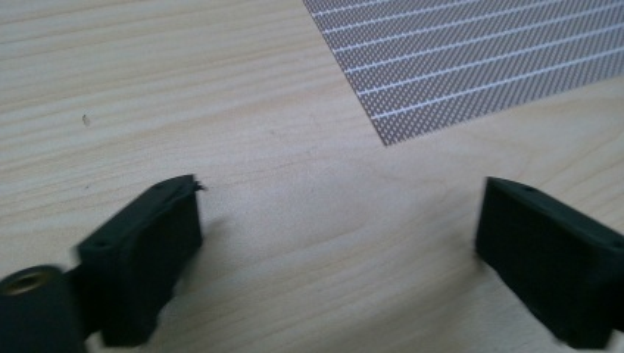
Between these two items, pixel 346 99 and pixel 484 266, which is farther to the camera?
pixel 346 99

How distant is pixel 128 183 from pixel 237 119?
0.142 ft

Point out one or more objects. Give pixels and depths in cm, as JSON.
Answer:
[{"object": "placemat", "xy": [456, 66], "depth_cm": 13.4}]

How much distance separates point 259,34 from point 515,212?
12.1cm

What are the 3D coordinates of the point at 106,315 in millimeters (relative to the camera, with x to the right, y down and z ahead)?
(-40, 27, 61)

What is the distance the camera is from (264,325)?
8.9cm

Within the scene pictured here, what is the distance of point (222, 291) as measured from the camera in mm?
92

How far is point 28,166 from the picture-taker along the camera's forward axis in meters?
0.108

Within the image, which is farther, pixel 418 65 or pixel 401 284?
pixel 418 65

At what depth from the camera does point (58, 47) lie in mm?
135

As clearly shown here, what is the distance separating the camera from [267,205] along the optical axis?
10.5cm

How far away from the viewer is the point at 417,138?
118 mm

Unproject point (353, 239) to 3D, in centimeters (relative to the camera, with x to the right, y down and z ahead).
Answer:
(1.4, 2.0, 10.1)

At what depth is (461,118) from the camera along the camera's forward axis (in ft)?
0.402

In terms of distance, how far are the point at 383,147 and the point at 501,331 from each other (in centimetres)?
6.7

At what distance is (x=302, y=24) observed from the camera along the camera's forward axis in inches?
5.73

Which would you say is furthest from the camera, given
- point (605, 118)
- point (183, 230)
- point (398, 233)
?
point (605, 118)

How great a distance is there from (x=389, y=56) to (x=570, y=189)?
0.084 m
